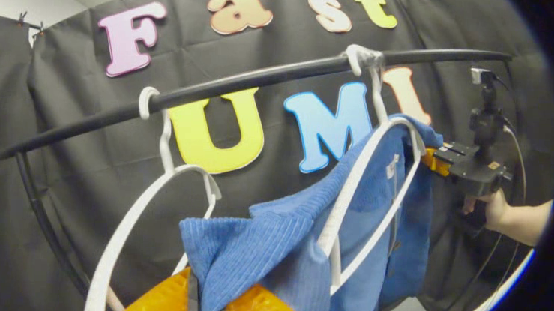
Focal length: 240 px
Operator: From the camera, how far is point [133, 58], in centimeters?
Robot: About 67.8 cm.
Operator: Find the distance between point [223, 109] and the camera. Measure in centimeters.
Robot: About 76.9 cm.
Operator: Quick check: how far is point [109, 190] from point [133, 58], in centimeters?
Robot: About 54.5 cm.
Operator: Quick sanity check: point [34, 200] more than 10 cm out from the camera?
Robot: Yes.
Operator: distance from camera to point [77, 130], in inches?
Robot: About 7.4 in.
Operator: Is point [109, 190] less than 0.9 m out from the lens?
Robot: Yes.
